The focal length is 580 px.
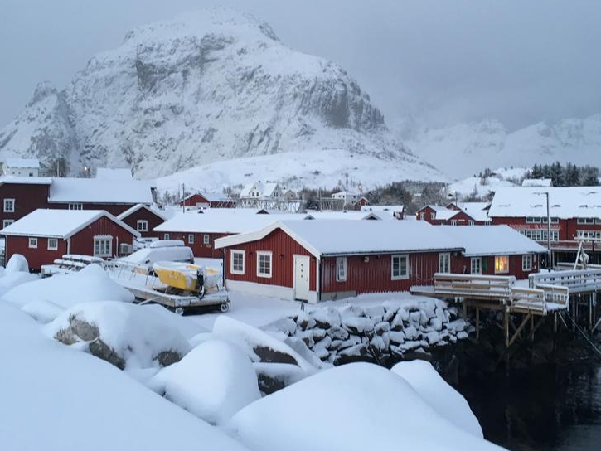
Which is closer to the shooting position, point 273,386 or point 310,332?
point 273,386

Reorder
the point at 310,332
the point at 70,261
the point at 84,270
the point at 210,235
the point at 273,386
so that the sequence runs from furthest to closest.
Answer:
the point at 210,235 > the point at 70,261 > the point at 310,332 > the point at 84,270 > the point at 273,386

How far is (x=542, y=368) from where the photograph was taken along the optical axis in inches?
1070

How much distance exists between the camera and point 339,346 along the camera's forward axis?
77.6ft

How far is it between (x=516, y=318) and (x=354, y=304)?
9730 mm

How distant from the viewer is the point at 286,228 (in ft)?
95.2

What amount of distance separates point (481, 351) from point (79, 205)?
4678cm

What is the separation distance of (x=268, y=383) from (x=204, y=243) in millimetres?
39260

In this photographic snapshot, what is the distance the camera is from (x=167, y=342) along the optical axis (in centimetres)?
978

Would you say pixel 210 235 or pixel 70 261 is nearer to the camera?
pixel 70 261

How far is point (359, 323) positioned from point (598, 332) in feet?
54.9

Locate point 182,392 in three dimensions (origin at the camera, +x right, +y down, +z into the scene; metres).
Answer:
(-1.50, 2.13, 7.60)

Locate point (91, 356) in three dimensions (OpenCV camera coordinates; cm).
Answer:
(-318, 198, 909)

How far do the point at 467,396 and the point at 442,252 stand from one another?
34.7ft

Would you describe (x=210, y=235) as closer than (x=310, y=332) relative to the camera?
No

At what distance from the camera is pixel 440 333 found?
26968 mm

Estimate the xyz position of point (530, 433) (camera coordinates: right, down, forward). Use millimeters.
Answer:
(7915, 7118, 20172)

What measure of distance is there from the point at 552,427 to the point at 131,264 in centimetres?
2158

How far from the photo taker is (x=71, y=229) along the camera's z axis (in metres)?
38.8

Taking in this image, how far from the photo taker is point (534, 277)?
30.3m

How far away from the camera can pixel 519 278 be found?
3624 centimetres

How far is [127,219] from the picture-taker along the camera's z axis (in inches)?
2068

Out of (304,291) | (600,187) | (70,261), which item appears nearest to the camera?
(304,291)
